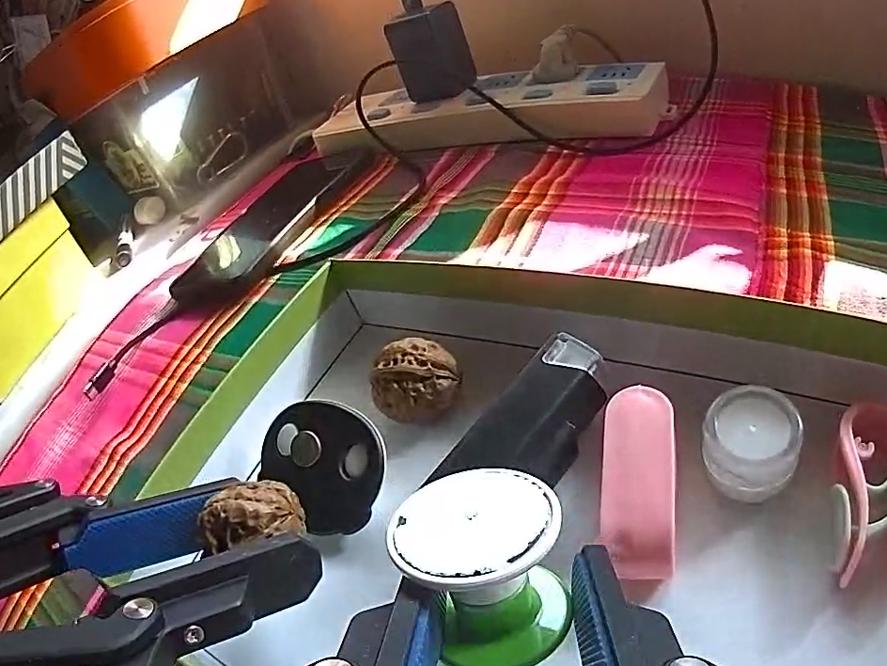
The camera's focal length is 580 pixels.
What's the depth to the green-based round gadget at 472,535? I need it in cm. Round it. 11cm
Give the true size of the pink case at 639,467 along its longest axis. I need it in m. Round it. 0.05m
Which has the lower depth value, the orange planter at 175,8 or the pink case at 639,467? the pink case
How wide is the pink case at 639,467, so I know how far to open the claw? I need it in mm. 18mm
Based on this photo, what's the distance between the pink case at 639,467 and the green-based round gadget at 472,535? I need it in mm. 49mm
